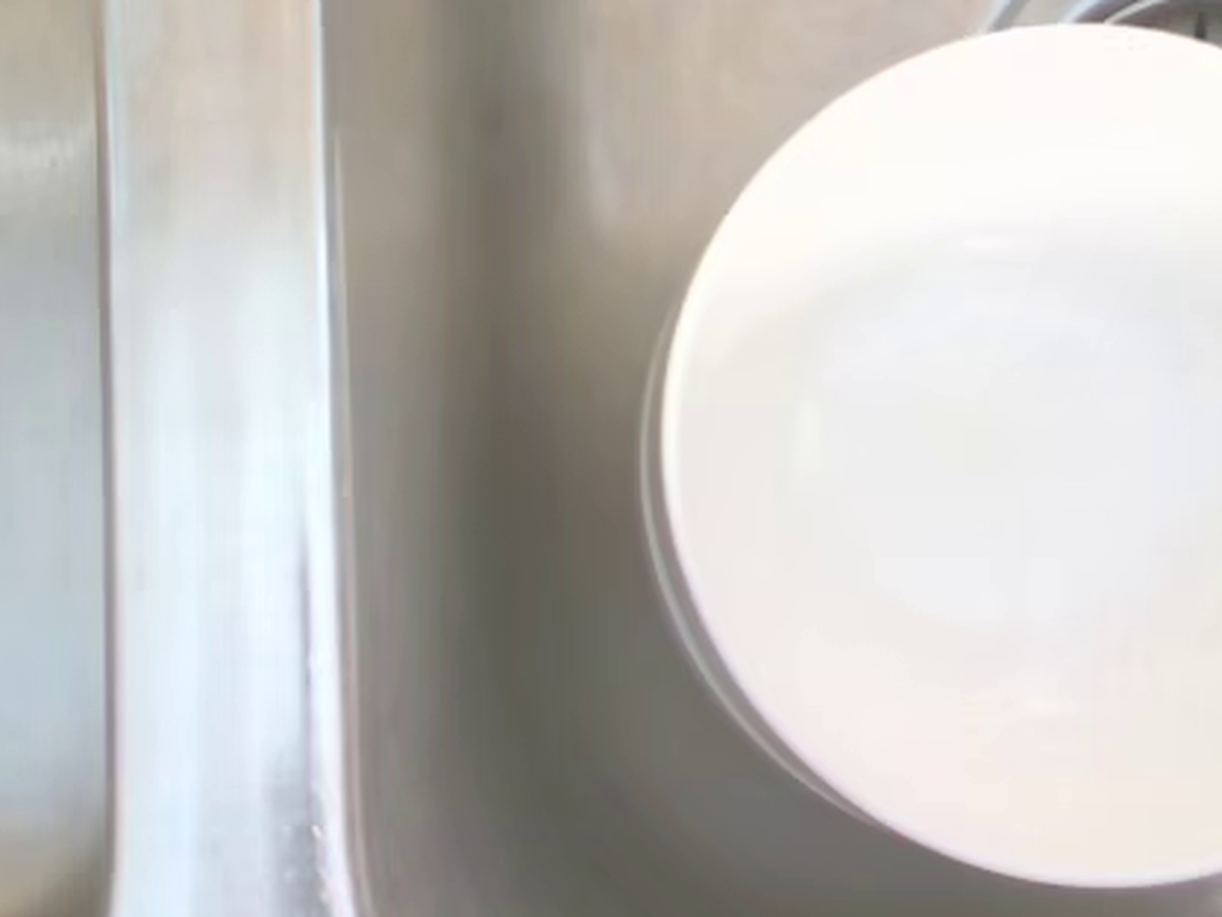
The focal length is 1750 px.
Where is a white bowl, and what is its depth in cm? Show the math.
Location: (1088, 412)
Edge pixels: (1086, 27), (1086, 883)
Apparent size = 883 - 27 = 856 px
True size ~ 15.9 cm
Distance = focal length * true size / apparent size = 1750 * 15.9 / 856 = 32.5 cm
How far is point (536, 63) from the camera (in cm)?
45.0
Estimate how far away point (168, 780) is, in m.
0.234
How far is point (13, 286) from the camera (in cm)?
44.8
